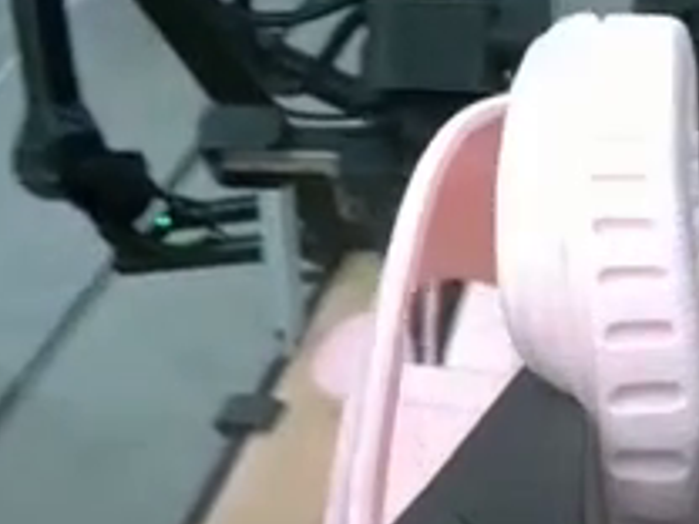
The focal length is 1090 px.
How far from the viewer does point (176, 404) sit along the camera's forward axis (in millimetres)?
2498

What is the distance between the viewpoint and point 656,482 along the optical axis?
9.0 cm

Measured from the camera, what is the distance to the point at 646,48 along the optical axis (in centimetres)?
10.4

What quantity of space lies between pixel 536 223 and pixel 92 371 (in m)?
2.76

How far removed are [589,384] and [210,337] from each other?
255.0cm

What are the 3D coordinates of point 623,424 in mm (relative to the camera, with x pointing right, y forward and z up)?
(23, 90, -14)

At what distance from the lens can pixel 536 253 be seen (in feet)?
0.31

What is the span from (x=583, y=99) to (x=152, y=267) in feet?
3.28

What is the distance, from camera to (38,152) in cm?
100.4

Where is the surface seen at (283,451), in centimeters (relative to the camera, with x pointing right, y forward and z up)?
(-4.2, 80.2, -13.3)

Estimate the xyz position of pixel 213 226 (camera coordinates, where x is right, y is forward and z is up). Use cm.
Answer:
(-12.1, 106.2, 3.4)

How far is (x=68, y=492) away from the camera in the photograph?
2.47m

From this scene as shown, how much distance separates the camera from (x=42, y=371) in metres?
2.90

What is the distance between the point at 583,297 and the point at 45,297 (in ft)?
10.52

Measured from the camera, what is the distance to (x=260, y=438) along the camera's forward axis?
0.82m

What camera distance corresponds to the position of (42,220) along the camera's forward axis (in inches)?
140.48
